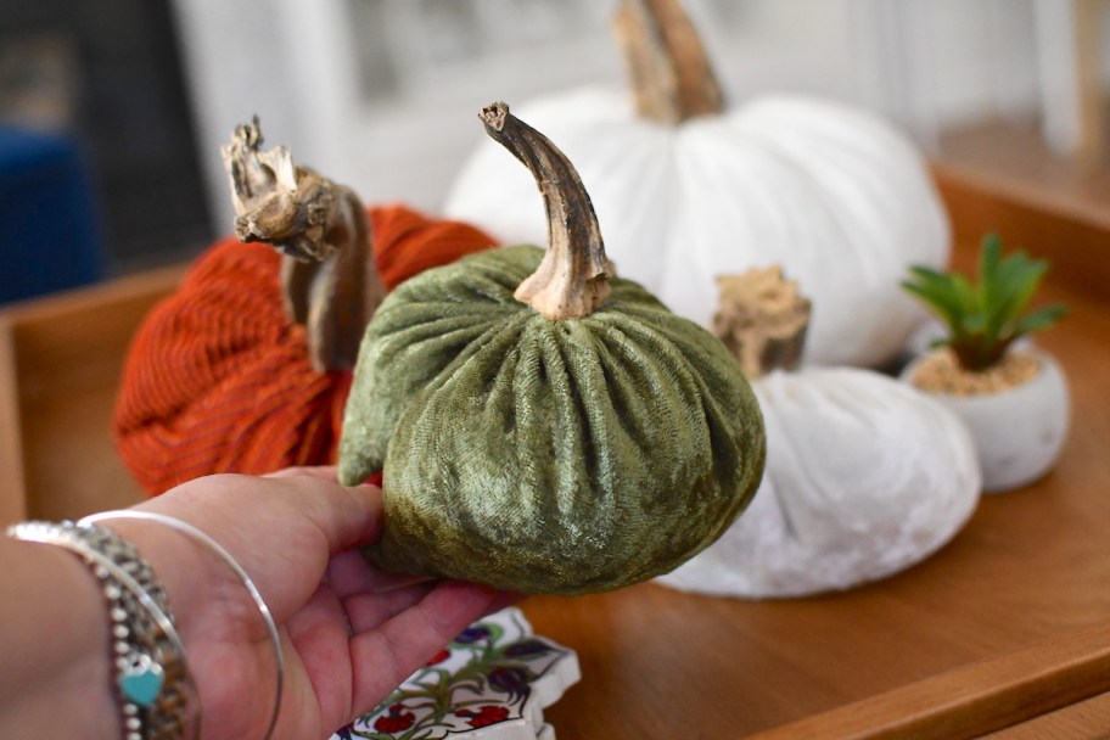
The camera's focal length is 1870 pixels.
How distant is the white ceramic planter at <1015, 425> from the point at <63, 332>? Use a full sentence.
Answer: Between the point at <63, 332> and the white ceramic planter at <1015, 425>, the distance is 48.2 centimeters.
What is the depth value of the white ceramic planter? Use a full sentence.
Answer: The camera sees the white ceramic planter at a depth of 69.1 centimeters.
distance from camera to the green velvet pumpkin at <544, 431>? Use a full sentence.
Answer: The range from the camera to the green velvet pumpkin at <544, 431> is 54.9 centimeters.
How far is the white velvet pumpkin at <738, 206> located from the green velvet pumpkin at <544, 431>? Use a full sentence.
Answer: The real-world distance between the white velvet pumpkin at <738, 206> and the green velvet pumpkin at <544, 431> is approximately 23.6 centimeters.
